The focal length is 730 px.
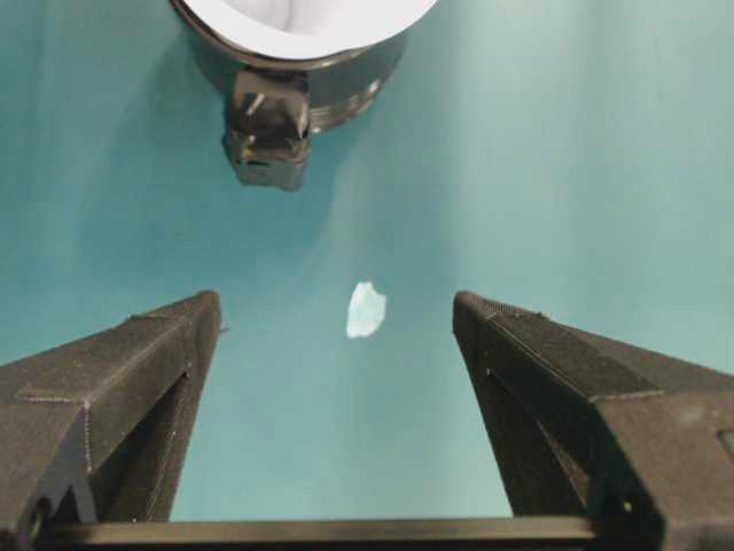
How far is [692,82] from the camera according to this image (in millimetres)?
259

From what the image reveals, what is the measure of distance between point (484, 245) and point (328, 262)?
0.054 metres

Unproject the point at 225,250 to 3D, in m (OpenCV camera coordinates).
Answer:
(-0.043, -0.007, 0.245)

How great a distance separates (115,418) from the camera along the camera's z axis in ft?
0.333

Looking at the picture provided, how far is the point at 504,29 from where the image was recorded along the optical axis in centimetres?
25.8

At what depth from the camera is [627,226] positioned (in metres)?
0.252

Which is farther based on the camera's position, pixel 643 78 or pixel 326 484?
pixel 643 78

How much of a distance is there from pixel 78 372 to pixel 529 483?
0.078 metres

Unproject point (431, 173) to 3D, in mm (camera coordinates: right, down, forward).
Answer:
(27, -33, 251)

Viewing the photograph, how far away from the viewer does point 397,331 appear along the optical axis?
244 millimetres

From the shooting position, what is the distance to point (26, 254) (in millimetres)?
243

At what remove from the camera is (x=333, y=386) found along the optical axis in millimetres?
242

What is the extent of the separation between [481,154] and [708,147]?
8.1 cm

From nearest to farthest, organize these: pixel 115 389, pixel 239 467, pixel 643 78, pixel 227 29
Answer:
pixel 115 389 < pixel 227 29 < pixel 239 467 < pixel 643 78

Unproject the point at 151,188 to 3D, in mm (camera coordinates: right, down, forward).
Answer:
(-68, -28, 247)

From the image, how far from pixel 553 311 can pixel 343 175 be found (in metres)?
0.085

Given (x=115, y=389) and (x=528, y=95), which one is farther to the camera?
(x=528, y=95)

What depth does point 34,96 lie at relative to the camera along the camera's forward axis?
0.249 metres

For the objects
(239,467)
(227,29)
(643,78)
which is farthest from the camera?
(643,78)

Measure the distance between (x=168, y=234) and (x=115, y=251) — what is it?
0.060 ft

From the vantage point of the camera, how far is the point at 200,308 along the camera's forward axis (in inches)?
5.74

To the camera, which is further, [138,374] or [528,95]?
[528,95]

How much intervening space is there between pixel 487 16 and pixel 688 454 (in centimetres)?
20.6
